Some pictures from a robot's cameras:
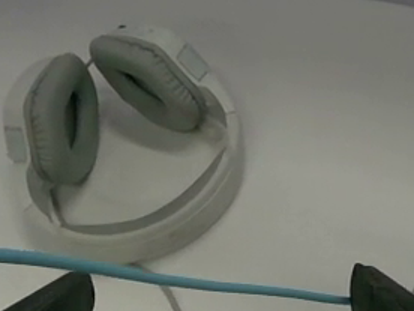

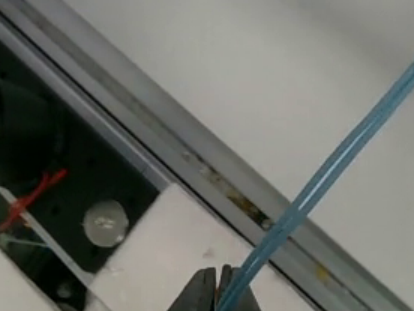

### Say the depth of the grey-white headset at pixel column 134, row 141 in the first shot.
53.8 cm

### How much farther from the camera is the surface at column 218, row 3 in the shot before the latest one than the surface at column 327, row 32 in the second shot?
29.7 cm

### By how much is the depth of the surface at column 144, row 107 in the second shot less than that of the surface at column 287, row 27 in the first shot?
20.2 cm

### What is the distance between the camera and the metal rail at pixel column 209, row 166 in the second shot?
36.3 cm

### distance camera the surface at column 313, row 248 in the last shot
32.8 cm

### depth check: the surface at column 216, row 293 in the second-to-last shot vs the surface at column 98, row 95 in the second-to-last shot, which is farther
The surface at column 98, row 95 in the second-to-last shot

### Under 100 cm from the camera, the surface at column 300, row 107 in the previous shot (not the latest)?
Yes

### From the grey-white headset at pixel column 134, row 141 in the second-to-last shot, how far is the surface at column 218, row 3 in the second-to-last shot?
19.8 cm

